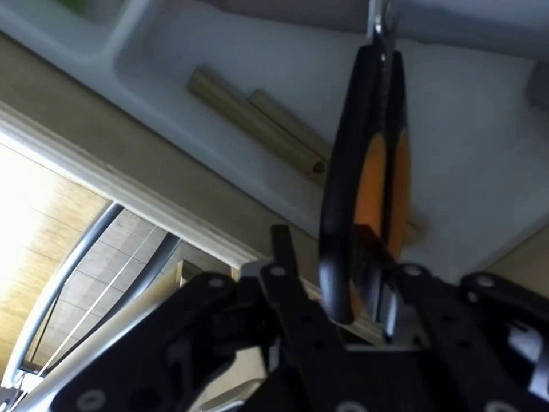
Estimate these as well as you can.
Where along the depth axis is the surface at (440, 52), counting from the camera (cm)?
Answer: 21.7 centimetres.
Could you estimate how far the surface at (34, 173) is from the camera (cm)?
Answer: 102.2 centimetres.
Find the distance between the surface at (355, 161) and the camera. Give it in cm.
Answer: 14.8 centimetres.
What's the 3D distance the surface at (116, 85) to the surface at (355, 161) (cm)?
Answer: 9.9 centimetres.
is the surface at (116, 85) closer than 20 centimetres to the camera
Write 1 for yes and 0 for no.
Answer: 1
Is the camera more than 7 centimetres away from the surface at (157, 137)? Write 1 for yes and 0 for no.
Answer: 1
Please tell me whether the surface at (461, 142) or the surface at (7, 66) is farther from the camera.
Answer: The surface at (461, 142).
